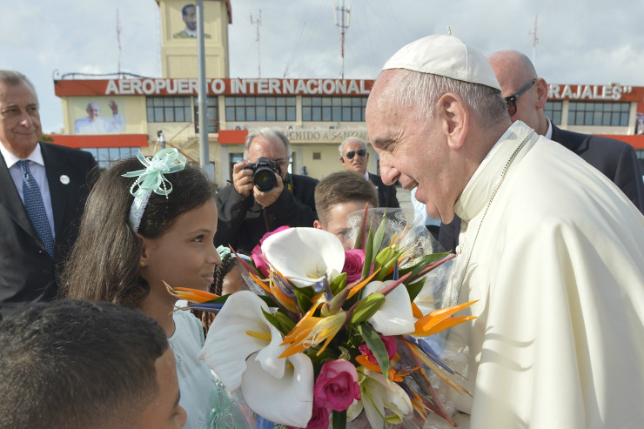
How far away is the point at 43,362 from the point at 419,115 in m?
1.34

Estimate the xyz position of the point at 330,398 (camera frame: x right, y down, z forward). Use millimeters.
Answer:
(21, 466, 1215)

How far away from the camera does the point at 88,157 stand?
3.80 m

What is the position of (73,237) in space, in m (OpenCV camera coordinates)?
(-1.76, 0.17, 3.40)

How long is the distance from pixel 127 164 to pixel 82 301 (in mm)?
960

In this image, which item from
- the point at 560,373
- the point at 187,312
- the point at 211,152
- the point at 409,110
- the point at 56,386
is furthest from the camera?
the point at 211,152

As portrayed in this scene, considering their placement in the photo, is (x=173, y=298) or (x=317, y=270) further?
(x=173, y=298)

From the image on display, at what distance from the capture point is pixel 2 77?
3617 mm

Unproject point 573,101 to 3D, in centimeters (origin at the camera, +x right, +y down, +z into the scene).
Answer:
(1881, -848, 3600)

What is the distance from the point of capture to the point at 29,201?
11.2 feet

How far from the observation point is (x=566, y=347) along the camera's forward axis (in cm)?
128

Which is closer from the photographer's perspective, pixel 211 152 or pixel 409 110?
pixel 409 110

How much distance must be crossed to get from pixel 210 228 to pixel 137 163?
437 millimetres

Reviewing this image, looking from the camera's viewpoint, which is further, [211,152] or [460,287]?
[211,152]

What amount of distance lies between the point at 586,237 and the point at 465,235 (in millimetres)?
661

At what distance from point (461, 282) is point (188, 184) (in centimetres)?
119

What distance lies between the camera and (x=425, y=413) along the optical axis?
1.34m

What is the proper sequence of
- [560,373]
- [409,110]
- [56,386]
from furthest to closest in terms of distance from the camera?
[409,110] > [560,373] > [56,386]

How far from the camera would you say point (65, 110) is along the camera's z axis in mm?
35094

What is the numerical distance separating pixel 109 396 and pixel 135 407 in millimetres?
82

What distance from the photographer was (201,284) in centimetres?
200

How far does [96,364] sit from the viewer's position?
111 centimetres

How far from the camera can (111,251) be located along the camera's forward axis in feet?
6.08
